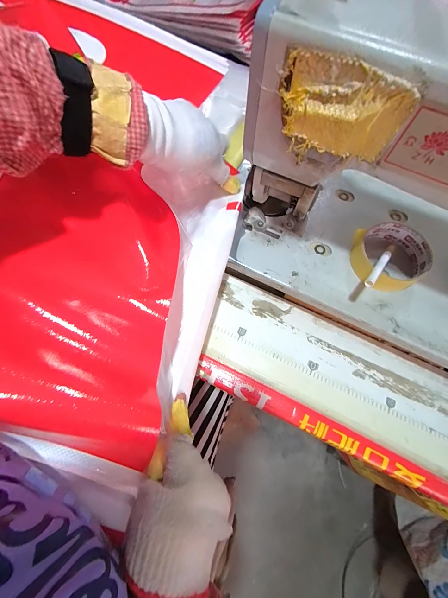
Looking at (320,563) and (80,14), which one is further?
(320,563)

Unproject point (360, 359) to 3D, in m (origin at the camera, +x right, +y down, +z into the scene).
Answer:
(0.179, 0.079, 0.337)

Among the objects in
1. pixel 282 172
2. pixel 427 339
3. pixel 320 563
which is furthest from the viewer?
pixel 320 563

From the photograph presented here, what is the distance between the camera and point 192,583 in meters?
0.196

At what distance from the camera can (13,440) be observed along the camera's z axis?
0.734 feet

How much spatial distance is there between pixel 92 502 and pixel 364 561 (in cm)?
113.3

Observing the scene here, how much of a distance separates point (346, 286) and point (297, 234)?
92 millimetres

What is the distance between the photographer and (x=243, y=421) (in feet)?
2.978

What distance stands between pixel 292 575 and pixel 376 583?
0.948ft

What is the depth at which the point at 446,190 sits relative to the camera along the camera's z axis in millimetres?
198

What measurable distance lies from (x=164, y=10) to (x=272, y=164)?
1.567 metres

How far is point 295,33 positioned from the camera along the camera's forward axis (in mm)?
165

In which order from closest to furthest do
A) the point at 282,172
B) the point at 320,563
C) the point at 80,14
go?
the point at 282,172 < the point at 80,14 < the point at 320,563

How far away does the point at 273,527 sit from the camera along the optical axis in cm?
87.7

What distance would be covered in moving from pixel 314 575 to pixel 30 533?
3.669 feet

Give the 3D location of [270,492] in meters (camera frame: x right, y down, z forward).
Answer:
(0.166, 0.682, 0.912)

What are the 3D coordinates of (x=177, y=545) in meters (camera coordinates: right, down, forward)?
(-0.035, 0.185, 0.193)

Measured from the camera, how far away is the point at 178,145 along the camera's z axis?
0.840ft

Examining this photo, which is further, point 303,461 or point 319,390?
point 303,461

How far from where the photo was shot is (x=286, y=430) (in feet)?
3.124

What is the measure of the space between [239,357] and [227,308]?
0.067 meters

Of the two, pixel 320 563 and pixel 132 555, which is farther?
pixel 320 563

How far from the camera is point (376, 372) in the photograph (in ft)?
1.087
